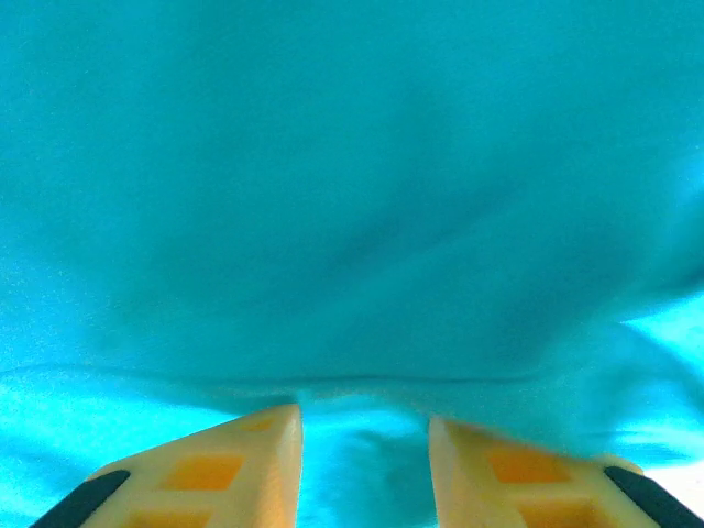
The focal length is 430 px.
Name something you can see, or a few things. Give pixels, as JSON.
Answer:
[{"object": "t-shirt", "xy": [352, 198]}]

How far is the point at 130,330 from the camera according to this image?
3.67 inches

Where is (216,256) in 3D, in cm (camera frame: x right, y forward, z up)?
(-2.8, 8.6, 0.2)

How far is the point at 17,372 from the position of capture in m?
0.09

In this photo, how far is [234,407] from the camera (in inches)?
3.86

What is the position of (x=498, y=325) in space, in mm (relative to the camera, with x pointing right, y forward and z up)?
(29, 89, -12)

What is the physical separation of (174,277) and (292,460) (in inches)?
1.71

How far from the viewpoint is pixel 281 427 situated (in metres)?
0.08

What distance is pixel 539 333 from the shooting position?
0.289ft

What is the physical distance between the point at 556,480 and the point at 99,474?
2.63 inches

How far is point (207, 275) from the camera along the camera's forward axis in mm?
88

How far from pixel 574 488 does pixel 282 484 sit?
4.6 centimetres

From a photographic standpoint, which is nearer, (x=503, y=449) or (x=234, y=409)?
(x=503, y=449)

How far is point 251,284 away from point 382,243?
28 millimetres

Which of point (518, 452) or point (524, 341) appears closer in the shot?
point (518, 452)

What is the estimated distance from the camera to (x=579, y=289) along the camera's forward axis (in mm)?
86

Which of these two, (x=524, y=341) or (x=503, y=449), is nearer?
(x=503, y=449)

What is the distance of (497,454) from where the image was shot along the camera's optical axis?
0.221 feet
